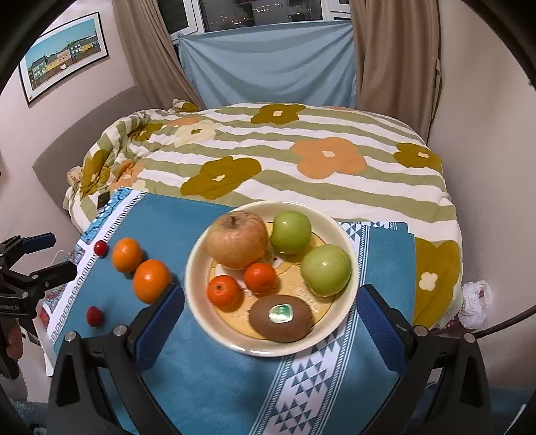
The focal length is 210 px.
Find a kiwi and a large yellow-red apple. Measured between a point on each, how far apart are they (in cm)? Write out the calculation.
Kiwi: pixel (281, 318), depth ~ 17.7 cm
Large yellow-red apple: pixel (236, 244), depth ~ 21.2 cm
Gap in the image plane ~ 8.0 cm
Depth gap = 21.2 - 17.7 = 3.5 cm
Distance = sqrt(gap in the image plane**2 + depth gap**2) = sqrt(8.0**2 + 3.5**2) = 8.7 cm
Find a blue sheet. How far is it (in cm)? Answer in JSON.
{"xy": [268, 64], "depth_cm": 109.1}
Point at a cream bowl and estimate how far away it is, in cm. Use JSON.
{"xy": [198, 301], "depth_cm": 21.1}
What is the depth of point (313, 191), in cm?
61.7
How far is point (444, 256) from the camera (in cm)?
37.3
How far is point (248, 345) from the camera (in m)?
0.180
